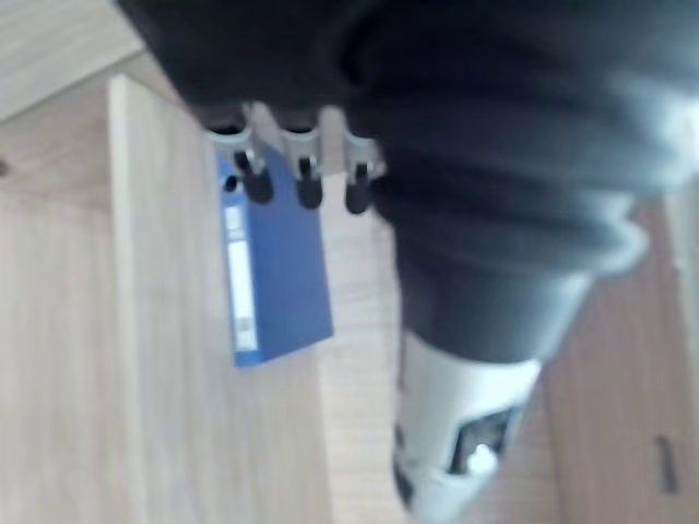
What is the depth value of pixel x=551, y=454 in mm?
The z-distance from the camera to pixel x=551, y=454 is 467 mm.

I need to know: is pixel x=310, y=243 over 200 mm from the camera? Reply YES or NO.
YES

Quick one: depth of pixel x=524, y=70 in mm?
Seen from the camera, pixel x=524, y=70 lies at a depth of 44 mm.

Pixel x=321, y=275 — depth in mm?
The estimated depth of pixel x=321, y=275 from the camera is 551 mm.

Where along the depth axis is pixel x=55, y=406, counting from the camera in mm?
The depth at pixel x=55, y=406 is 519 mm.

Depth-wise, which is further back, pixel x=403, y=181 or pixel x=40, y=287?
In this photo, of pixel x=403, y=181 and pixel x=40, y=287, the more distant one is pixel x=40, y=287.

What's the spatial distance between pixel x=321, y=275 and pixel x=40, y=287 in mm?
The direct distance between pixel x=321, y=275 and pixel x=40, y=287 works out to 443 mm.

